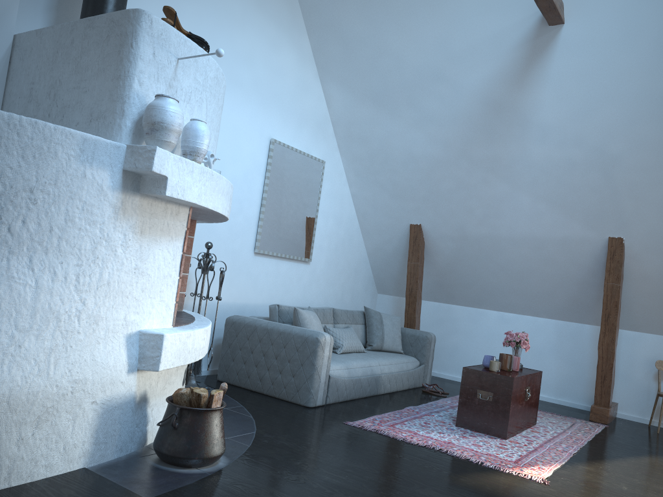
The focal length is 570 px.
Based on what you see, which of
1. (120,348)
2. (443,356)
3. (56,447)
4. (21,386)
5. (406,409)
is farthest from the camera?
(443,356)

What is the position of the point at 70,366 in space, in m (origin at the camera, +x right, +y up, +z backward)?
(-1.21, -0.55, -2.66)

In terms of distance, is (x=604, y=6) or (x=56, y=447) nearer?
(x=56, y=447)

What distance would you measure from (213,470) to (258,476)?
237mm

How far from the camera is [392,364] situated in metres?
5.93

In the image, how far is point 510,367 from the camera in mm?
4917

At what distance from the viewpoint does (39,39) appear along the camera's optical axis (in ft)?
11.2

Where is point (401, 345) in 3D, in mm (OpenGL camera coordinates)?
(787, -1094, -6491)

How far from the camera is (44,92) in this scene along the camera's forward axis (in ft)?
10.9

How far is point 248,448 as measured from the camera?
3.41 m

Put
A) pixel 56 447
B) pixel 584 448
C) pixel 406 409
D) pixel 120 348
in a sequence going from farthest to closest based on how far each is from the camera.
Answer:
1. pixel 406 409
2. pixel 584 448
3. pixel 120 348
4. pixel 56 447

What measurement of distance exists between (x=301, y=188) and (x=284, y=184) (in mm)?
299

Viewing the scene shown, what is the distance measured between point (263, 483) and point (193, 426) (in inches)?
18.1

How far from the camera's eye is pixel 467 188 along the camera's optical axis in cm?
633

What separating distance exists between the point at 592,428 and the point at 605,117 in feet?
9.45

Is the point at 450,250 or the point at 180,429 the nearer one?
the point at 180,429

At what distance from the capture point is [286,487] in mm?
2870

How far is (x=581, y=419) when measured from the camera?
5.76 meters

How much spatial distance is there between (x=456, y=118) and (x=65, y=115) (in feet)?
12.9

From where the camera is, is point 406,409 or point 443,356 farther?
point 443,356

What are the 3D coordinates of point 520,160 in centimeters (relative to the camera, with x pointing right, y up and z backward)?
(191, 90, -582)

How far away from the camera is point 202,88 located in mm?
3444

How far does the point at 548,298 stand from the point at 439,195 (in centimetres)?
172
